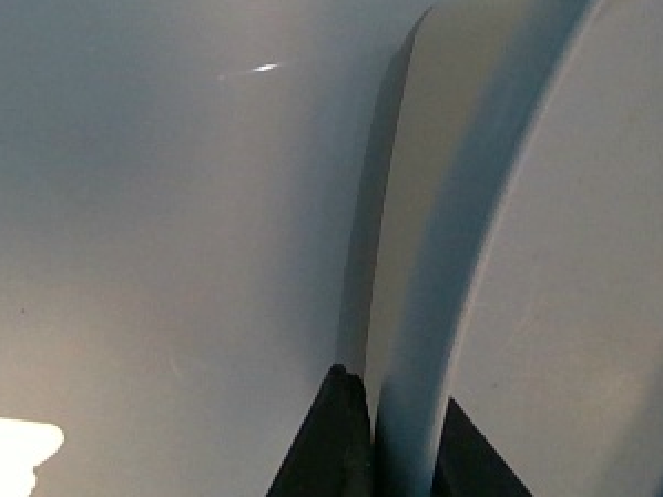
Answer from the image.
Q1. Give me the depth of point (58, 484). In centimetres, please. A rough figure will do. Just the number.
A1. 36

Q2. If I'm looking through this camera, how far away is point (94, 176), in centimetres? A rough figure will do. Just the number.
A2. 37

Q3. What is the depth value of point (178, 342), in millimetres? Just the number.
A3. 394

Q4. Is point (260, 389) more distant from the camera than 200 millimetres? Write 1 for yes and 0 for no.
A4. 1

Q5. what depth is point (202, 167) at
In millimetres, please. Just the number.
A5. 401

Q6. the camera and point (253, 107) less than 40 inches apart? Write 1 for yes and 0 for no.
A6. 1

